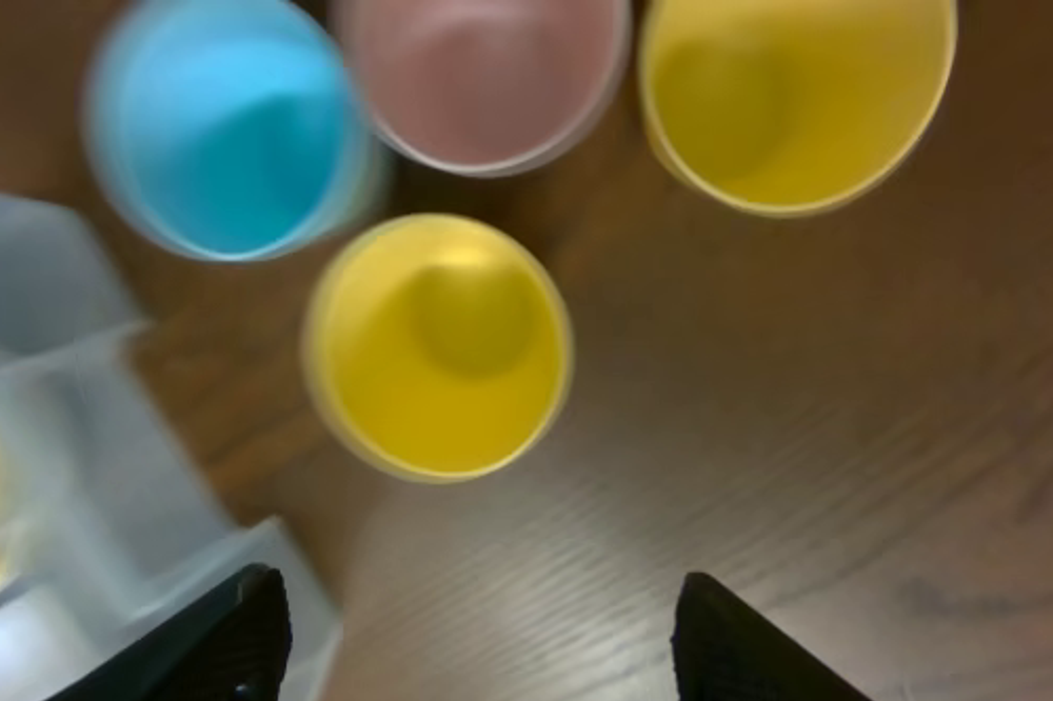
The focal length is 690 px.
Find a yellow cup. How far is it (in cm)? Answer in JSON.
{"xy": [439, 327], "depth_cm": 27.5}
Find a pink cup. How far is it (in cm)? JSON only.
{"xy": [489, 74], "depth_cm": 26.0}
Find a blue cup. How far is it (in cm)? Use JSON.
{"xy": [236, 156], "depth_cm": 23.4}
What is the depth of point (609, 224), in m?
0.265
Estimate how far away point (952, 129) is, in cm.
24.3
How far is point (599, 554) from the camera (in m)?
0.293
